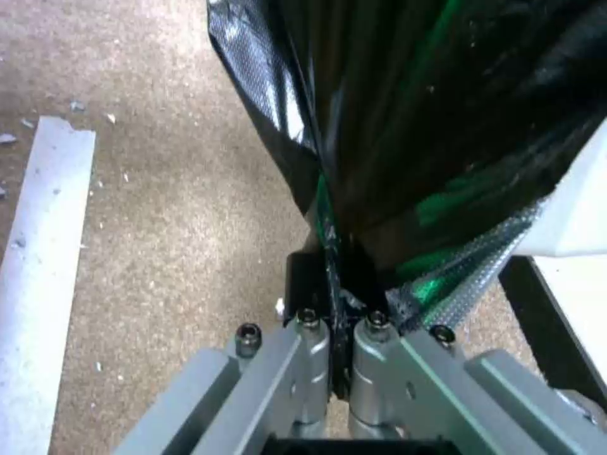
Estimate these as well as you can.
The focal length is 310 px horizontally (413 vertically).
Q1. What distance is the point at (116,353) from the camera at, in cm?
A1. 26.7cm

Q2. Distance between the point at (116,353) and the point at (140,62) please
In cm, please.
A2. 30.9cm

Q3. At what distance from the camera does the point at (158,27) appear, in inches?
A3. 18.4in

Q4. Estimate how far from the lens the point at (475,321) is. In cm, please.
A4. 38.6cm

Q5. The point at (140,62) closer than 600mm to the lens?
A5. yes

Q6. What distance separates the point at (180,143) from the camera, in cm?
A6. 38.7cm

